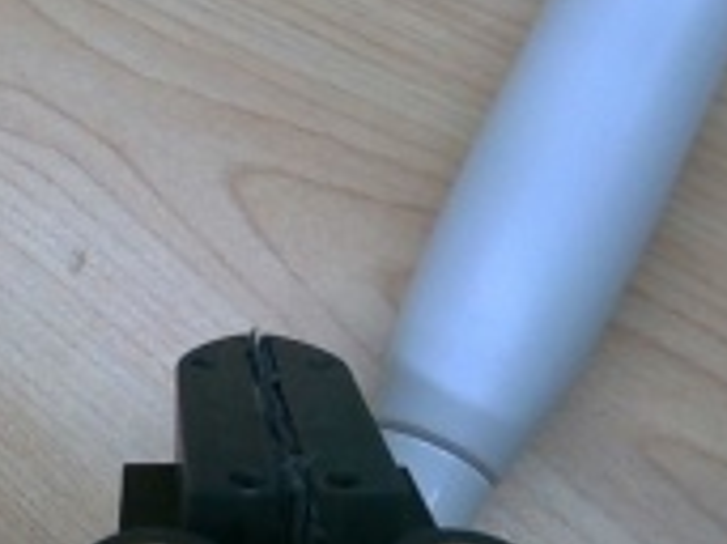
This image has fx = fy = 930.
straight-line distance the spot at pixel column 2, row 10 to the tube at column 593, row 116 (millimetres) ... 97
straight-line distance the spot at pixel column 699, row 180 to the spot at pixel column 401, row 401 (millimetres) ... 66
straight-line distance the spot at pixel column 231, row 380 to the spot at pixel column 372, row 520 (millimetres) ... 23
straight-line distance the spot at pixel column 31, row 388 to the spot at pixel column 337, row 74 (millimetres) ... 68
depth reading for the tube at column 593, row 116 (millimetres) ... 126
